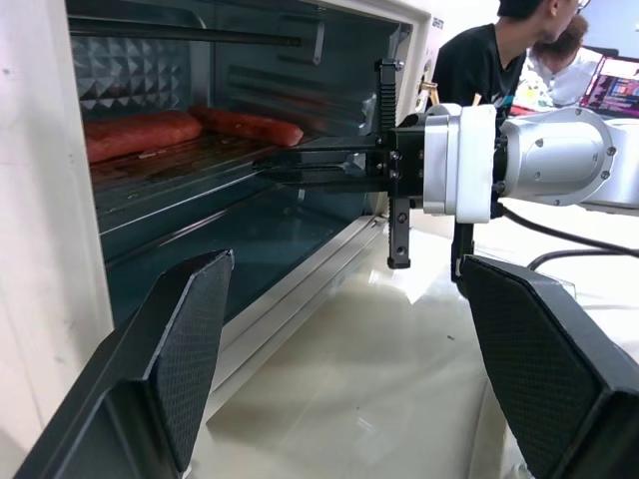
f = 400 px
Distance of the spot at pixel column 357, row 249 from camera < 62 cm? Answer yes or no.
yes
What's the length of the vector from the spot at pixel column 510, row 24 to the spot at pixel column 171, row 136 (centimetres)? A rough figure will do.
about 102 cm
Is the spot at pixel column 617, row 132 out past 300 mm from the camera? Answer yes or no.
no
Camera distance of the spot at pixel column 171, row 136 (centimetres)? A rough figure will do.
about 34 cm
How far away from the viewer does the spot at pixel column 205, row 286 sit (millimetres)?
about 84 mm
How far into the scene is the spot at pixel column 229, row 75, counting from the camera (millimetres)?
about 409 mm
